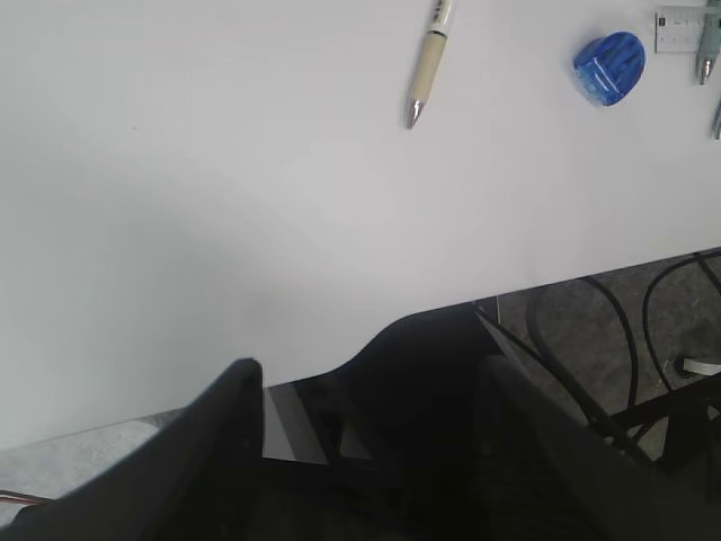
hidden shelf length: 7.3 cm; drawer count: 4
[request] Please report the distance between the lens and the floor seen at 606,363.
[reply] about 50.3 inches
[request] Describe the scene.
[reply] A white tabletop fills most of the view, with a pen, a small blue plastic object and part of a ruler near the top and right. Below the table's edge are a grey floor, some dark cables and blurry black shapes, probably the gripper, close to the camera.
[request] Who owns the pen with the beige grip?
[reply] I can't tell from the photo who owns that pen.
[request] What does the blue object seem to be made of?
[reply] It looks like it's made of shiny, partly see-through plastic.
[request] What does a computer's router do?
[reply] Passes data between networks.
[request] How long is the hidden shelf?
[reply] The hidden shelf is 7.3 cm long.
